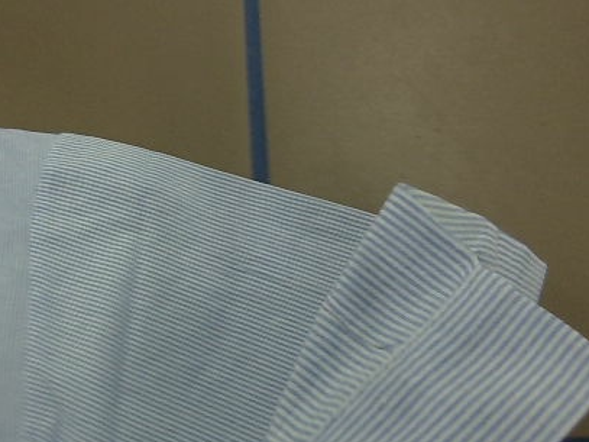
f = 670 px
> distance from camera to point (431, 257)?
238 mm
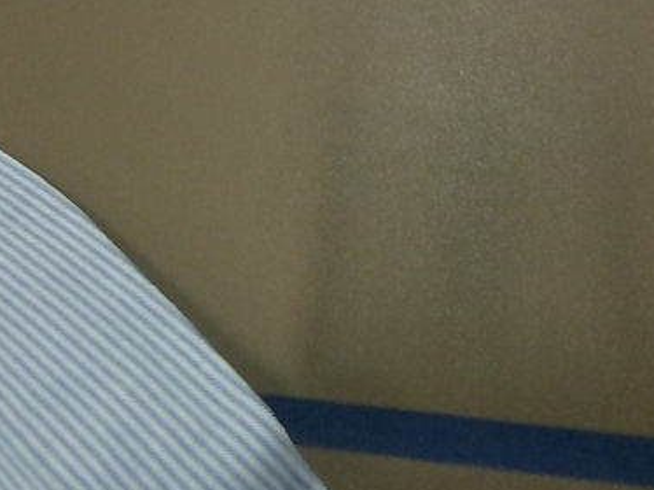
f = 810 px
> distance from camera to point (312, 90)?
206 mm
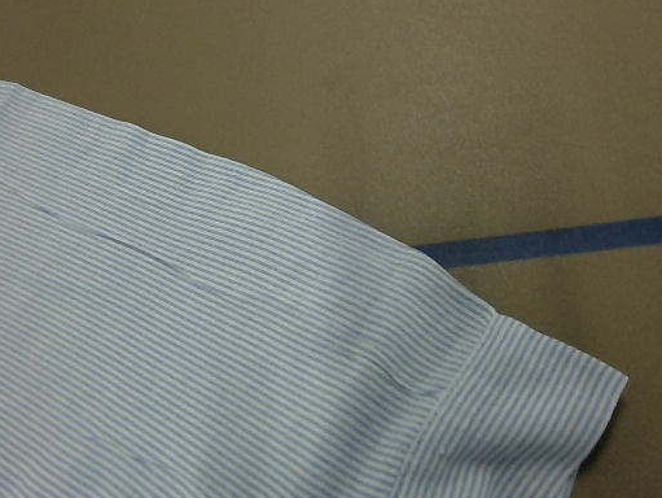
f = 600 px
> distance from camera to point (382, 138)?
238 mm
